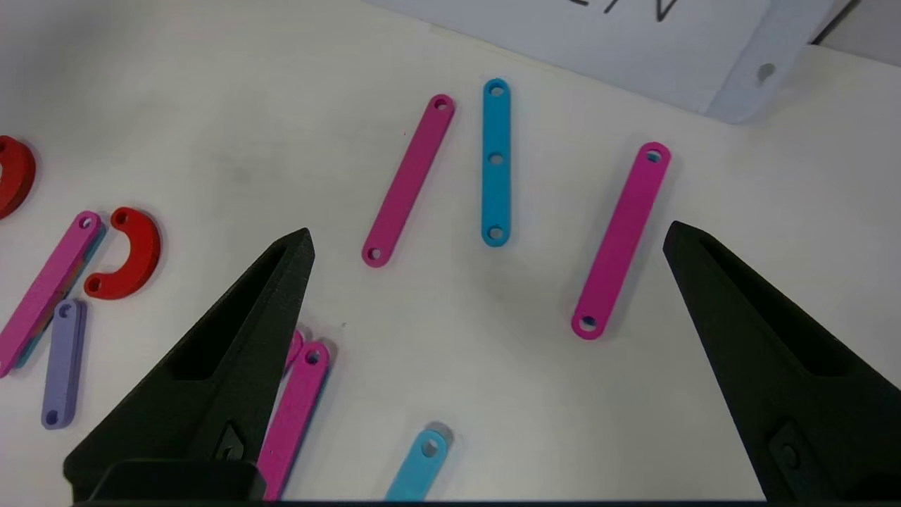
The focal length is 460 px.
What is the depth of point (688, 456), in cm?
25.5
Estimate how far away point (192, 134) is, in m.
0.347
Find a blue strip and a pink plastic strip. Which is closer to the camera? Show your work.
Blue strip: at (495, 111), depth ≈ 31.0 cm
Pink plastic strip: at (605, 280), depth ≈ 27.0 cm
Comparison: 27.0 < 31.0
Answer: pink plastic strip
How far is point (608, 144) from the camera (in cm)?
30.2
